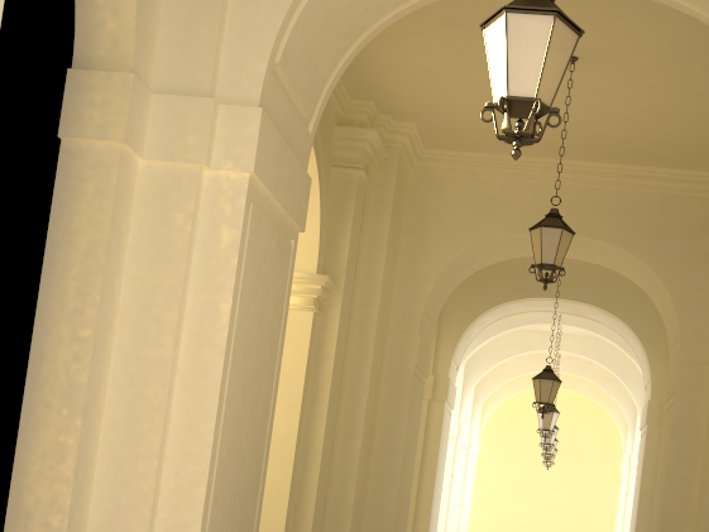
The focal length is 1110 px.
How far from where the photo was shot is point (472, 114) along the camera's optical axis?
1441 centimetres

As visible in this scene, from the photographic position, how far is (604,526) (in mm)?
39794

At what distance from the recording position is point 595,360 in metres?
28.4

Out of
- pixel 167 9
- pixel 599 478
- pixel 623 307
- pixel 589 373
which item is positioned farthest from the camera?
pixel 599 478

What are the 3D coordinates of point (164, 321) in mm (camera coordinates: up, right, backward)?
(-359, -1197, -7106)

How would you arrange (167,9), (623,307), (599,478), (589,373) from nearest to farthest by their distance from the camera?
(167,9) → (623,307) → (589,373) → (599,478)

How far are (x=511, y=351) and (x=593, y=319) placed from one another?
813 cm

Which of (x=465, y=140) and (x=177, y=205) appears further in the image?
(x=465, y=140)

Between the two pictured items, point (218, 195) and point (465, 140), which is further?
point (465, 140)

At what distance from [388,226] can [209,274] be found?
7868 millimetres

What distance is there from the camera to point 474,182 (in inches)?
627

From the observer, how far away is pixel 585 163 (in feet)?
50.8

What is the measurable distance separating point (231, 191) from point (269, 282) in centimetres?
90

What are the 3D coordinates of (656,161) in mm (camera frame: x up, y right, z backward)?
(1386, 4049, -15068)

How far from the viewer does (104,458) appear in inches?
274

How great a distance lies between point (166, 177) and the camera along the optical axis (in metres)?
7.32

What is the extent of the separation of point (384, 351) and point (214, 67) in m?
8.52

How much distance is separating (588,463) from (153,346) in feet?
116

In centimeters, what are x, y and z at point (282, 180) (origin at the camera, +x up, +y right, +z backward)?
(58, -50, -797)

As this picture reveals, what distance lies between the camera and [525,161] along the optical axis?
15.7 metres

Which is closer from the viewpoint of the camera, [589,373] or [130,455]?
[130,455]

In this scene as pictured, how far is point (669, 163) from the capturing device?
1509 cm

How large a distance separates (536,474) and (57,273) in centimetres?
3566
